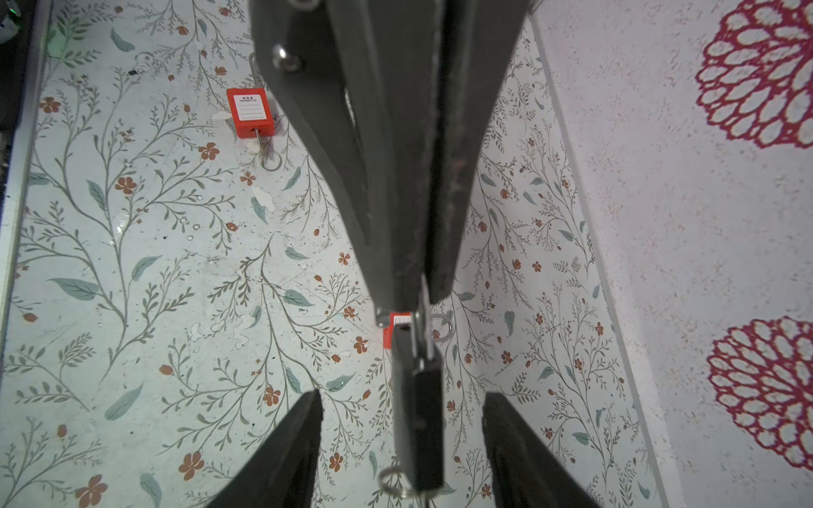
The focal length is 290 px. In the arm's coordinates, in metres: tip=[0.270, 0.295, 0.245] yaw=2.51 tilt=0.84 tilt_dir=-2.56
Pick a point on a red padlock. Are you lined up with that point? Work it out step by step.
Red padlock: pixel (251, 112)
Going straight down, the gripper lands at: (400, 408)
Offset right in the image ≈ -0.096 m
Offset up in the image ≈ 0.245 m
Image right, in the arm's axes = (cos(yaw), sin(yaw)) = (cos(2.51), sin(2.51)) = (-0.807, 0.590)
Image up, in the arm's axes = (-sin(yaw), cos(yaw)) = (-0.590, -0.807)
Move = offset right × image right + offset up × image up = -0.096 × (-0.807, 0.590) + 0.245 × (-0.590, -0.807) = (-0.067, -0.254) m
Goal = tip + move = (0.270, 0.295) + (-0.067, -0.254) = (0.203, 0.041) m
Distance to move = √((-0.067)² + (-0.254)²) = 0.263 m
Lined up (within 0.02 m)? 0.263 ≥ 0.02, so no
